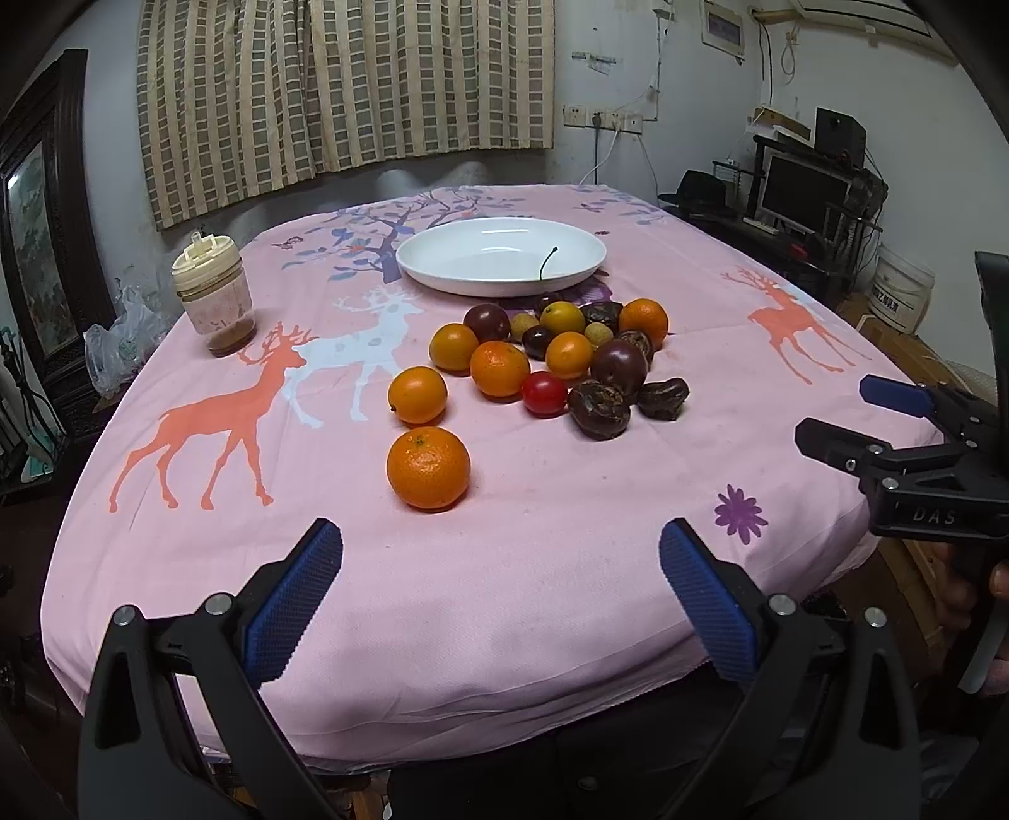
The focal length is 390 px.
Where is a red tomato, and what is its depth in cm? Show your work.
Position in the image: (542, 395)
Edge pixels: (521, 394), (568, 394)
Span in the image = 568 − 521 = 47 px
Physical span ≈ 3.1 cm
Distance from the camera = focal length × physical span / span in the image = 390 × 3.1 / 47 = 25.7 cm
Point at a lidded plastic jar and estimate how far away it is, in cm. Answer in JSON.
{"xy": [211, 296], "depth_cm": 30.0}
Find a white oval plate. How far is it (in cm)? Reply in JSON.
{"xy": [501, 255], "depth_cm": 48.7}
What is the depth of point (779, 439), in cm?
21.9
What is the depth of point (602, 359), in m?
0.261
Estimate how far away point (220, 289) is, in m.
0.303
